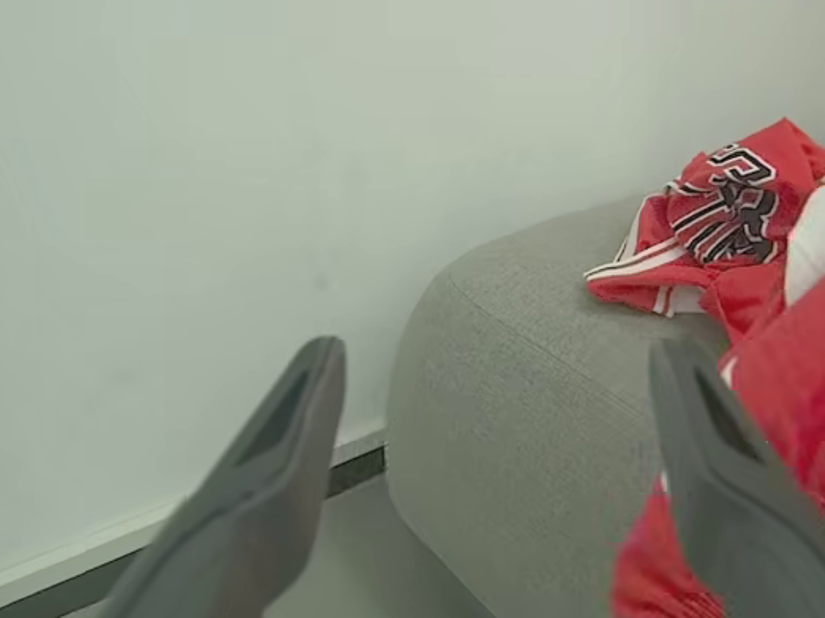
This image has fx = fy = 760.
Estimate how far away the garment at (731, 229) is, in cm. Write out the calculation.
True size ≈ 14.1 cm
Endpoints: (665, 315), (805, 134)
Size in pixels = √((805 − 665)² + (315 − 134)²) = 229 px
Distance from the camera = focal length × true size / size in pixels = 760 × 14.1 / 229 = 46.8 cm
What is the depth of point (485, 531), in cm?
53.7
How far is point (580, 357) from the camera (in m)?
0.49
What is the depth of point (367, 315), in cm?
71.8
